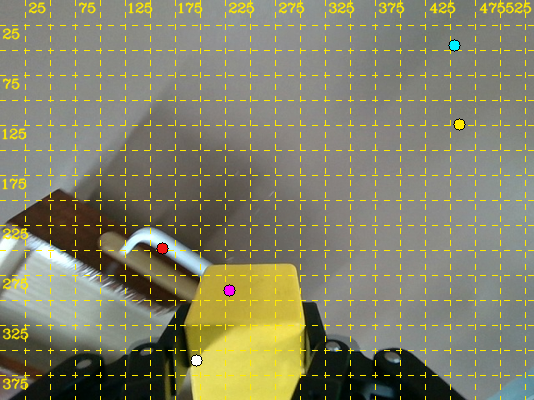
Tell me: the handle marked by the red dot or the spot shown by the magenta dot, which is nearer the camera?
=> The spot shown by the magenta dot
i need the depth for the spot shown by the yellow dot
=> 16.5 inches
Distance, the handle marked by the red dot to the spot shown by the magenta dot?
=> 6.7 inches
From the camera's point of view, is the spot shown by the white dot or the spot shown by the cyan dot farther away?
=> The spot shown by the cyan dot
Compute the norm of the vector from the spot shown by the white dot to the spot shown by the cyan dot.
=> 17.0 inches
